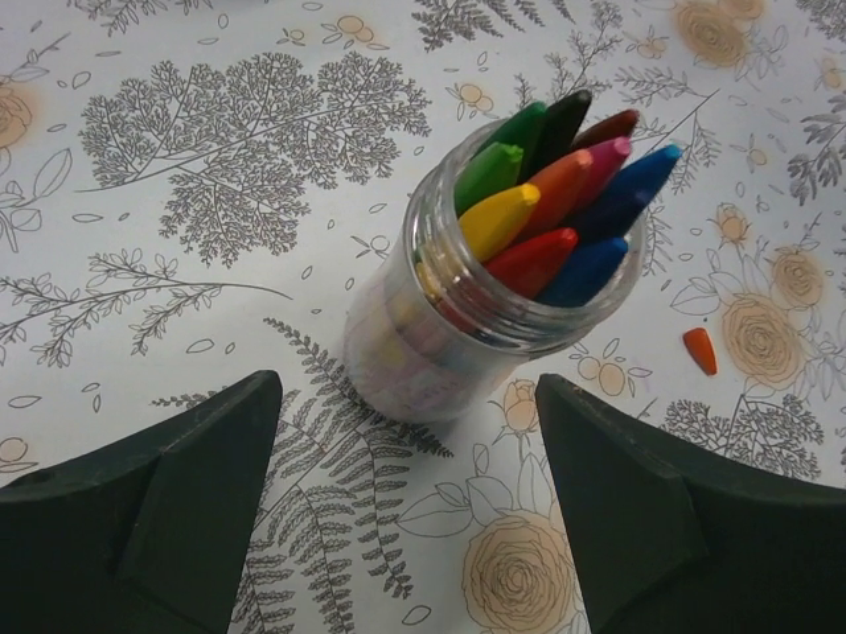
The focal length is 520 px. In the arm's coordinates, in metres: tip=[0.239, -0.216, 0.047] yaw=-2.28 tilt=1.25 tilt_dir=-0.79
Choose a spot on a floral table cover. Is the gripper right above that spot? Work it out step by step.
Floral table cover: at (213, 159)
Going straight down, the gripper lands at: (407, 384)
Error right in the picture ≈ -0.068 m
Error up in the picture ≈ 0.087 m
Picture right, in the arm's axes = (cos(yaw), sin(yaw)) = (cos(-2.28), sin(-2.28)) = (-0.651, -0.759)
Picture up, in the arm's axes = (-sin(yaw), cos(yaw)) = (0.759, -0.651)
Move = error right × picture right + error up × picture up = -0.068 × (-0.651, -0.759) + 0.087 × (0.759, -0.651) = (0.110, -0.005) m
Goal = tip + move = (0.239, -0.216) + (0.110, -0.005) = (0.349, -0.221) m
Length of the move = √(0.110² + (-0.005)²) = 0.110 m
Lined up (within 0.02 m)? 0.110 ≥ 0.02, so no
